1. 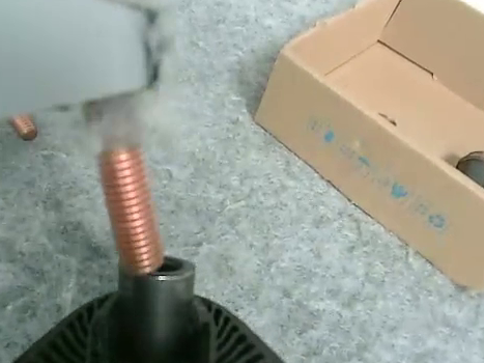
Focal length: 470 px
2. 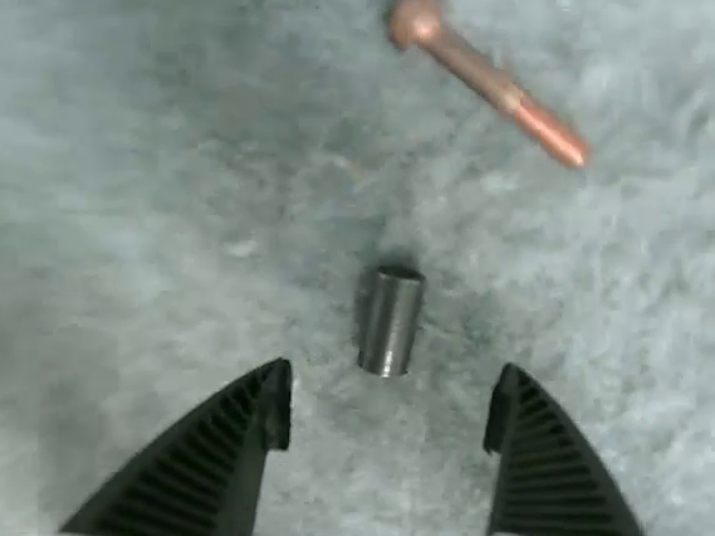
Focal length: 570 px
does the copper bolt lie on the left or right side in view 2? right
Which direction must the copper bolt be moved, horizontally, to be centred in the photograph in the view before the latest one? right
